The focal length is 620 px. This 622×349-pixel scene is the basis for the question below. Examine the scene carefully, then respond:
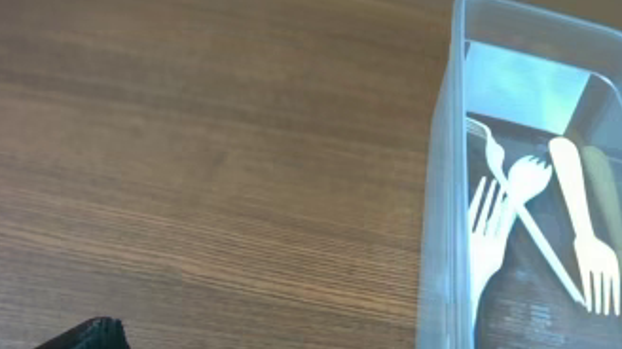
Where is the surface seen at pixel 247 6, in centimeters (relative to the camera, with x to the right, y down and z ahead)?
(-5.2, -14.4, 53.6)

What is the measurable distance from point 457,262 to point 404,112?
0.822 feet

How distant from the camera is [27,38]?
0.45 m

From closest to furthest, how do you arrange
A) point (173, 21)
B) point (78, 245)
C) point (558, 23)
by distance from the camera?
point (78, 245), point (558, 23), point (173, 21)

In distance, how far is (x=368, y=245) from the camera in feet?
1.12

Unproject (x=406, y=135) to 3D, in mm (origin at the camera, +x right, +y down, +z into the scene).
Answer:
(67, -27, 426)

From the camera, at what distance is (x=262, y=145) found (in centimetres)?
39.6

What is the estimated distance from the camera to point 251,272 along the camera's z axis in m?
0.32

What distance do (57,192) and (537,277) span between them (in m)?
0.26

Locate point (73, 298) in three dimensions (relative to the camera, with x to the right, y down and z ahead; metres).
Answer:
(-0.101, 0.053, 0.297)

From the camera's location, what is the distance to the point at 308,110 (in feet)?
1.42

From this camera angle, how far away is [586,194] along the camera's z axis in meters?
0.41

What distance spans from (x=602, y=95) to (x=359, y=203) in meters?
0.20

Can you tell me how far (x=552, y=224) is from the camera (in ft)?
1.24

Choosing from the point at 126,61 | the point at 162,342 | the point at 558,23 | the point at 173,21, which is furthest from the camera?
the point at 173,21

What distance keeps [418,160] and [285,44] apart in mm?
160

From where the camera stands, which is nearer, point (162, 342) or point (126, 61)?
point (162, 342)

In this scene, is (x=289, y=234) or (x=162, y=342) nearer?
(x=162, y=342)

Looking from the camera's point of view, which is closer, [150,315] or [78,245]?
[150,315]

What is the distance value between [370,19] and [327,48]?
77mm

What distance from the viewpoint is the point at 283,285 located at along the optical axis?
1.032 feet

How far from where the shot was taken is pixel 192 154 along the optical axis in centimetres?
38.1

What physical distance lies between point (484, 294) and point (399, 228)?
2.42 inches
